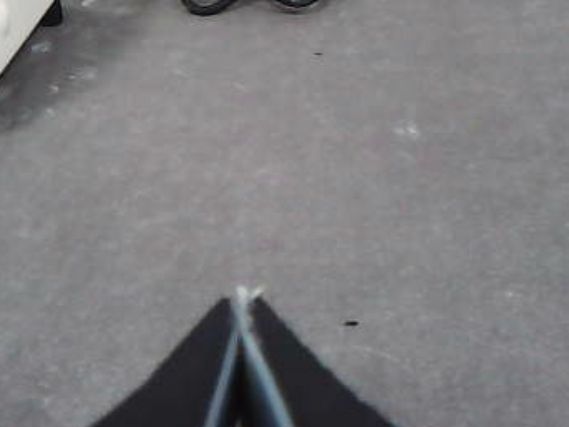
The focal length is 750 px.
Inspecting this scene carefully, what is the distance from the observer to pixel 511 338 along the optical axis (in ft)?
0.955

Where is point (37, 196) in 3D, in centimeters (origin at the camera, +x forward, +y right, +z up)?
(35.3, -11.8, 0.8)

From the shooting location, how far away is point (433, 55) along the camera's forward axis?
0.486 metres

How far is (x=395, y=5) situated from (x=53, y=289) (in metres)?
0.356

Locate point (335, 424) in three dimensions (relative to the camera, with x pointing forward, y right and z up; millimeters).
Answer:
(87, 6, -24)

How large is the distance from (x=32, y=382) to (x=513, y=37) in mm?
387

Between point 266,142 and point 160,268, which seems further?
point 266,142

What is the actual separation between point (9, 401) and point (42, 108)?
0.679 ft

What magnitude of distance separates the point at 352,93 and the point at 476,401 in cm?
22.2

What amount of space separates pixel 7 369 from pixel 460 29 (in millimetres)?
380

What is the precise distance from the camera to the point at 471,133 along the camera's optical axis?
407 millimetres

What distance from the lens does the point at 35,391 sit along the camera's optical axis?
0.864 feet

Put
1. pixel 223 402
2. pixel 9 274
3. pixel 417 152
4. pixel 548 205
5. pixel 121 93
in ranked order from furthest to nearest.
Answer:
pixel 121 93
pixel 417 152
pixel 548 205
pixel 9 274
pixel 223 402

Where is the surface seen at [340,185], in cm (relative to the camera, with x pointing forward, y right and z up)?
(36.8, 2.8, 1.4)

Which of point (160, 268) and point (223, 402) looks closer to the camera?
point (223, 402)

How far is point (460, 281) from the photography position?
315 millimetres

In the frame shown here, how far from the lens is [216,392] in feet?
0.307

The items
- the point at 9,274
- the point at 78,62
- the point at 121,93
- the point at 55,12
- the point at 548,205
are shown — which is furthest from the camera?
the point at 55,12

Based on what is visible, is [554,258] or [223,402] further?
[554,258]

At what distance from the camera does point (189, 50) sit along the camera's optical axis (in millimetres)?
486

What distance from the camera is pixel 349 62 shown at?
0.475 meters

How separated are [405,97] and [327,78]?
0.050m

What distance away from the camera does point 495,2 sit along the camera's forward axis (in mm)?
557
